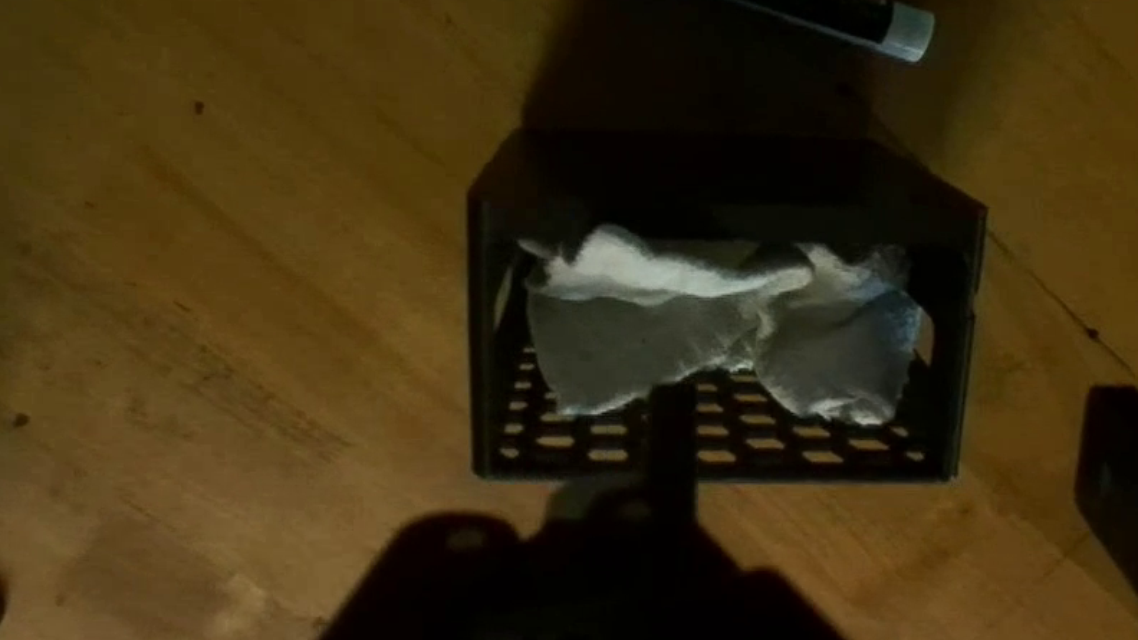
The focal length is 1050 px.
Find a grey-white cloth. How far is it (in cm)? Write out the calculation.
Pixel: (650, 312)
Edge pixels: (529, 317), (918, 331)
Size in pixels = sqrt((918 - 529)**2 + (331 - 317)**2) = 389 px
Actual size ~ 11.4 cm
Distance from the camera = focal length * actual size / size in pixels = 1050 * 11.4 / 389 = 30.8 cm
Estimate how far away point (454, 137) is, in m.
0.390
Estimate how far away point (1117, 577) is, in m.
0.466
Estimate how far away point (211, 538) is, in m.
0.427
